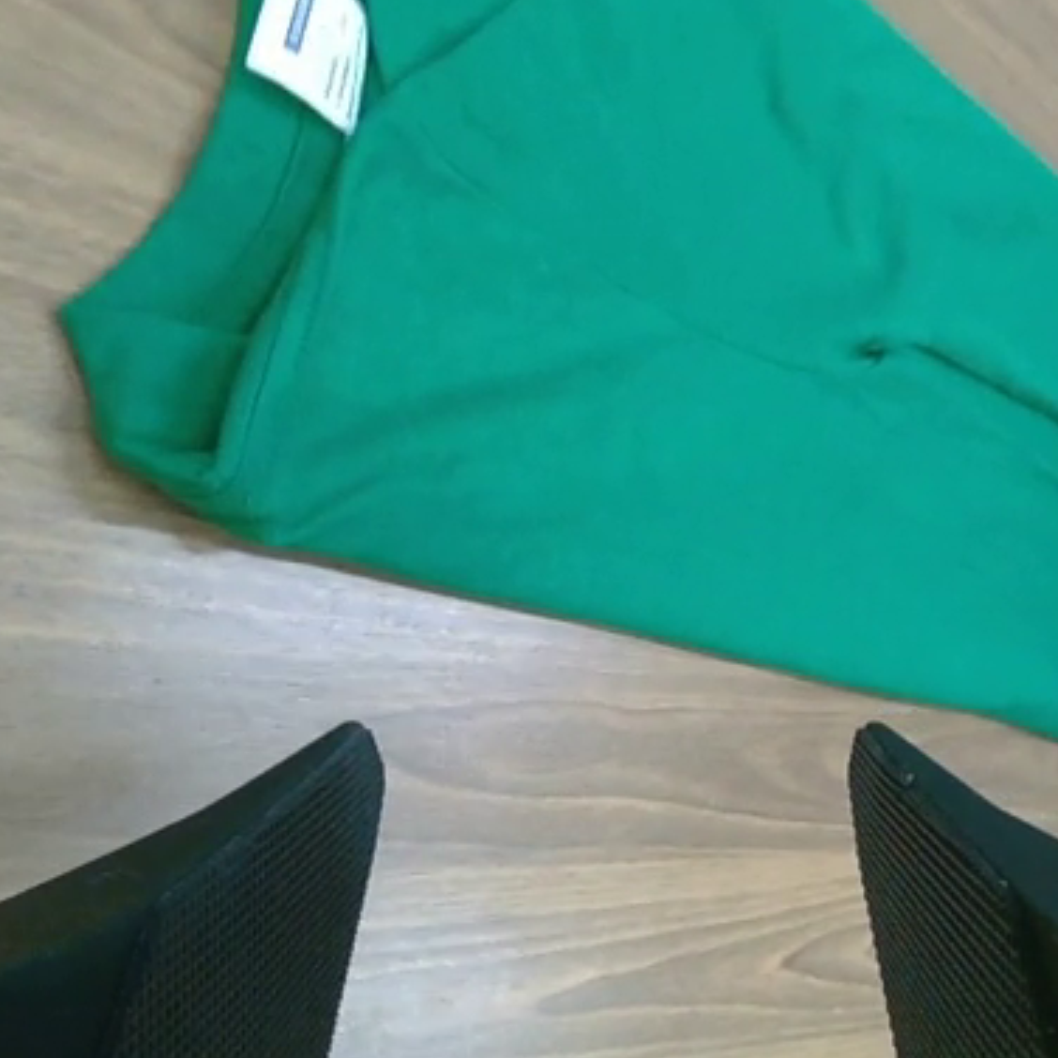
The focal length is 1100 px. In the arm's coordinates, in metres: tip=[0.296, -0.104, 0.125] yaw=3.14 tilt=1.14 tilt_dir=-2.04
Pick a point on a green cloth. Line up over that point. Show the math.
Green cloth: at (676, 322)
Spot straight below the gripper: (248, 715)
Gap right in the image ≈ 0.121 m
Gap up in the image ≈ 0.109 m
Image right, in the arm's axes = (cos(yaw), sin(yaw)) = (cos(3.14), sin(3.14)) = (-1.000, 0.002)
Image up, in the arm's axes = (-sin(yaw), cos(yaw)) = (-0.002, -1.000)
Move = gap right × image right + gap up × image up = 0.121 × (-1.000, 0.002) + 0.109 × (-0.002, -1.000) = (-0.121, -0.109) m
Goal = tip + move = (0.296, -0.104) + (-0.121, -0.109) = (0.175, -0.213) m
Length of the move = √((-0.121)² + (-0.109)²) = 0.163 m
Lined up to begin with (within 0.02 m)? 0.163 ≥ 0.02, so no
